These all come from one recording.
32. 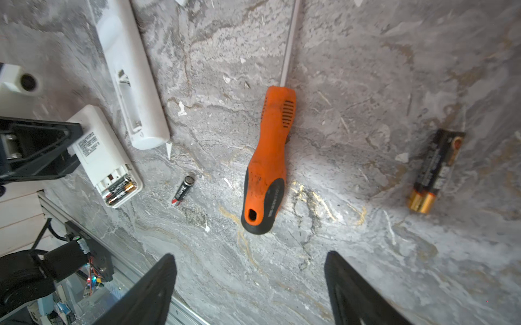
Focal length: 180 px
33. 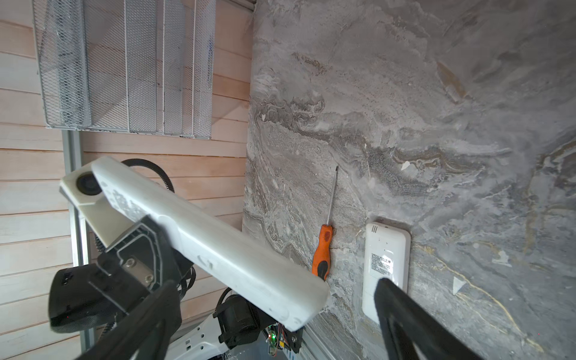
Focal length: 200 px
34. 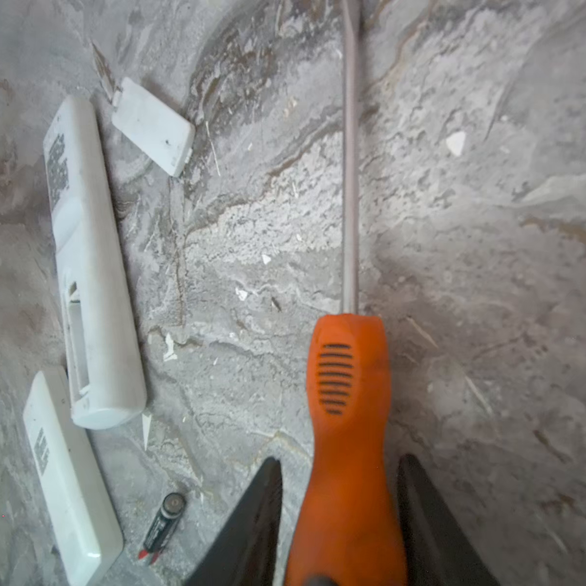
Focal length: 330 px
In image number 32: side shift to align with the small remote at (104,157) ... 188 mm to the left
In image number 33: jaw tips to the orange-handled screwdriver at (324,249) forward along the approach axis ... 198 mm
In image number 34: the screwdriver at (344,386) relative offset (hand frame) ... 2 mm to the right / 31 mm up / 0 mm forward
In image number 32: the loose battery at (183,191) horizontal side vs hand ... left
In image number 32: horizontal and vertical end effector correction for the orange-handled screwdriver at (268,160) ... 14 mm to the right / 32 mm up
